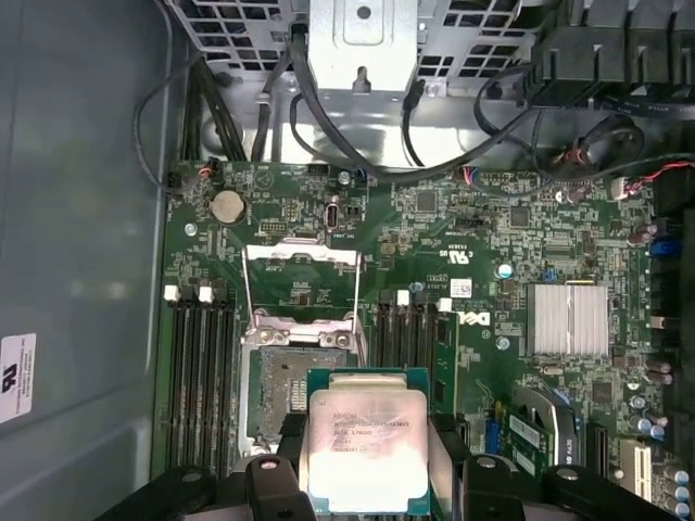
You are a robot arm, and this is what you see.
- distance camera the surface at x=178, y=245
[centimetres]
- 26.7 centimetres
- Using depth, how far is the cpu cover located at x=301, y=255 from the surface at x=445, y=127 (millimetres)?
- 128 millimetres
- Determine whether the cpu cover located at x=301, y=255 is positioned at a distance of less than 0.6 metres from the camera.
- Yes
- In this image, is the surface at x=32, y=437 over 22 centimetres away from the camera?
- No
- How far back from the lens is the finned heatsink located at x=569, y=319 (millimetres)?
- 253 millimetres
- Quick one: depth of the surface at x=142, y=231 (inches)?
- 9.7 inches
